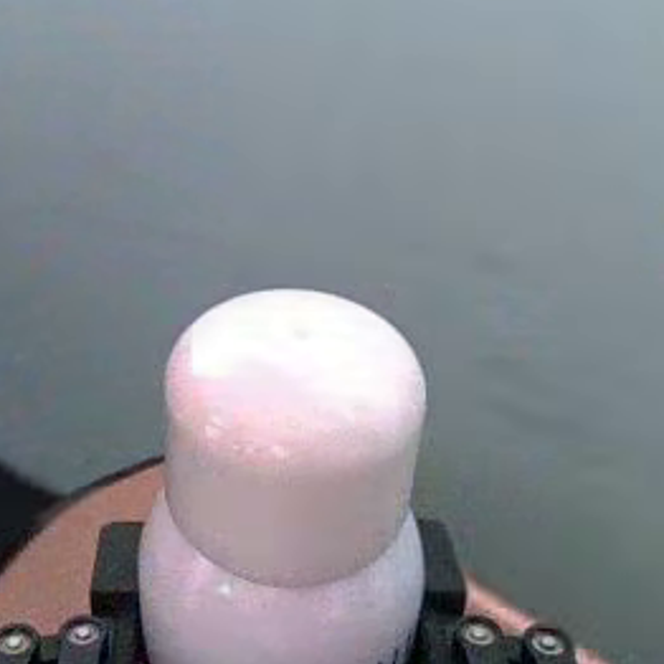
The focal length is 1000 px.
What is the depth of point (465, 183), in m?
0.402
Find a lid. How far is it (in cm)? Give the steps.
Position in the image: (292, 389)
Edges: (295, 290), (295, 584)
Size in the image = 584 - 290 = 294 px
Physical size ≈ 3.8 cm
Distance = focal length × physical size / size in the image = 1000 × 3.8 / 294 = 12.9 cm
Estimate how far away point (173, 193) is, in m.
0.502
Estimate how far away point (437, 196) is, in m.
0.410
